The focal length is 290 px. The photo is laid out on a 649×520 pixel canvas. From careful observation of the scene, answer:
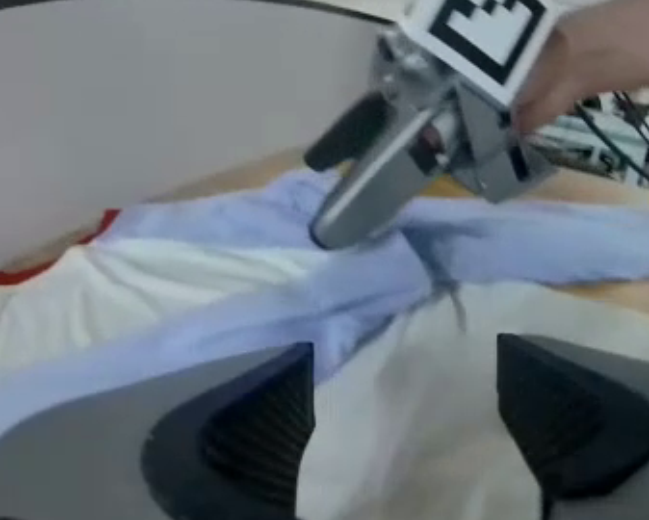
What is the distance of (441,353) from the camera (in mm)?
145

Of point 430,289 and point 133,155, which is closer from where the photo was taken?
point 430,289

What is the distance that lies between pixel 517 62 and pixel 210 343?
20.7cm

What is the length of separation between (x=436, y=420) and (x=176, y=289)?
0.183 m

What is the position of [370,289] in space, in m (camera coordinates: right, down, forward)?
(0.028, 0.019, 0.181)

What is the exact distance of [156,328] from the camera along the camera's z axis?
0.179 metres

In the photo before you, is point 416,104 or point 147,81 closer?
point 416,104

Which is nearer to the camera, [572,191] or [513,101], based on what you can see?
[513,101]

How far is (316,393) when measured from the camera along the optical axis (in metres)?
0.136

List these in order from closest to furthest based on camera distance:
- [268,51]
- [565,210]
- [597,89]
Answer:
[597,89] → [565,210] → [268,51]

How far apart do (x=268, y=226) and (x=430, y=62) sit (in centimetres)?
18.8

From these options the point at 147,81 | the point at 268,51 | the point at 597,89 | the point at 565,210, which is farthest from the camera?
the point at 268,51

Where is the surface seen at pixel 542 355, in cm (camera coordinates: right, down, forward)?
(5.5, 2.8, 6.3)

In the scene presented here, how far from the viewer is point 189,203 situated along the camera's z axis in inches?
12.30

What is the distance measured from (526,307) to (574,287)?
2.42 inches

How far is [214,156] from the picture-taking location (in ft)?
1.296

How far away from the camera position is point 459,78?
0.111m

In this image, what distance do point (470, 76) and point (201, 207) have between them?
0.914 feet

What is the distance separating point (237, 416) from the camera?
0.061 metres

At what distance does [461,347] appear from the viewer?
144 millimetres

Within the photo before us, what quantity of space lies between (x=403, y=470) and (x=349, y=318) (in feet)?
0.262

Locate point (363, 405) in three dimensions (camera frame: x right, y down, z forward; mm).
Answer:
(15, 67, 131)

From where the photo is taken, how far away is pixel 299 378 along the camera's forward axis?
0.085 metres
